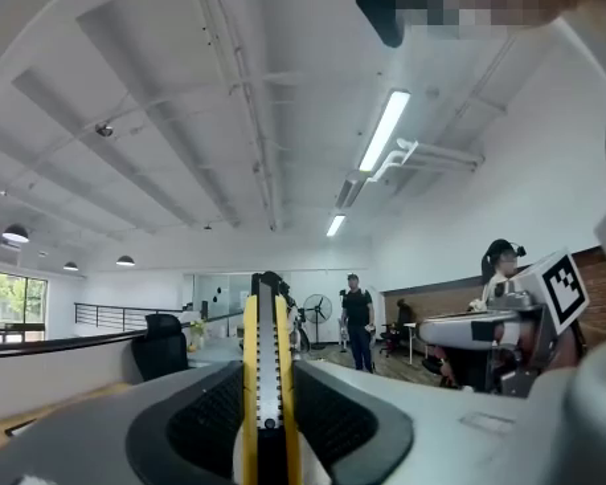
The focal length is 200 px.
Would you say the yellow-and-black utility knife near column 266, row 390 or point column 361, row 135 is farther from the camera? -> Point column 361, row 135
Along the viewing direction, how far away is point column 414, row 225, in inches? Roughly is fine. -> Approximately 167 in
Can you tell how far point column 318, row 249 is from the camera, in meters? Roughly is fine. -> Approximately 6.14 m
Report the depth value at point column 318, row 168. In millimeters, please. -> Approximately 3636 mm
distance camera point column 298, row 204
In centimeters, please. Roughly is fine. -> Approximately 497 cm
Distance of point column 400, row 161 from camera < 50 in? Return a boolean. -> False
